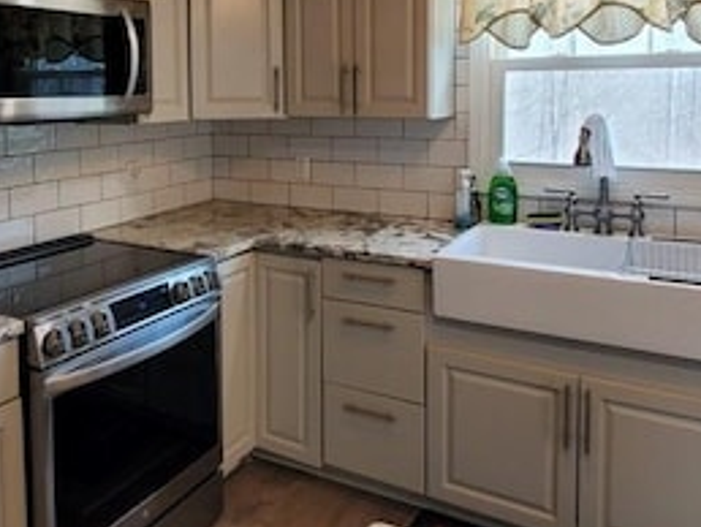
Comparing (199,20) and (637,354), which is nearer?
(637,354)

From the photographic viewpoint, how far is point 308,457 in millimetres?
2692

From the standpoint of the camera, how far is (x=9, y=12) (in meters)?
1.74

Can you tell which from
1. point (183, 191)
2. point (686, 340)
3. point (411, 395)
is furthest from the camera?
point (183, 191)

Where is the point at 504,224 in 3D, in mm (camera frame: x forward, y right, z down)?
(2666, 540, -170)

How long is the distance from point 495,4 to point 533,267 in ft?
3.44

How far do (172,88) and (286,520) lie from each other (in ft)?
5.07

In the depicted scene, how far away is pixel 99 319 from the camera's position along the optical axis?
1.81 meters

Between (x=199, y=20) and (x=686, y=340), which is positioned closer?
(x=686, y=340)

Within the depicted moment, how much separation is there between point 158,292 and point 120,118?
0.60 metres

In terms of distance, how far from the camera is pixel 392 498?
2.65 metres

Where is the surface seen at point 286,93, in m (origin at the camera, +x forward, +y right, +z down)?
(2.74, -0.27, -0.69)

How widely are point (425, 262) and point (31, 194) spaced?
1.35 m

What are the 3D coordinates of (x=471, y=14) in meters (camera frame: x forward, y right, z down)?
(2.60, 0.44, -0.95)

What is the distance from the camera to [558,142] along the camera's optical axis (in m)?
2.69

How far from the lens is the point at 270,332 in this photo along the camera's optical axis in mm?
2637

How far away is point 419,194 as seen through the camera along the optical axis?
2901 mm

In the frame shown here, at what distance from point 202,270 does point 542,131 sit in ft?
4.52

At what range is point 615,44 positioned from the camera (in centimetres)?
245

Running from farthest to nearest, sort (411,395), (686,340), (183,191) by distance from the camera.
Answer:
(183,191), (411,395), (686,340)

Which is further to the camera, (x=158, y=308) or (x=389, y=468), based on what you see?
(x=389, y=468)

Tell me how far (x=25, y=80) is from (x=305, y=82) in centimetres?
115

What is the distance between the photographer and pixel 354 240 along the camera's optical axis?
2.52 meters
